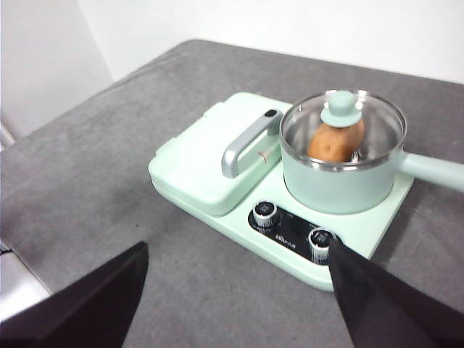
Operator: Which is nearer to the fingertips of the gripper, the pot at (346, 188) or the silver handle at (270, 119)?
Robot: The pot.
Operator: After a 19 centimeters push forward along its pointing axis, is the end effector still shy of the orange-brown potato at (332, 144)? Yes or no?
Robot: Yes.
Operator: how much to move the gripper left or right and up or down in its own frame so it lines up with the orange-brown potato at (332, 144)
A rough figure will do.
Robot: Right 12 centimeters and down 5 centimeters.
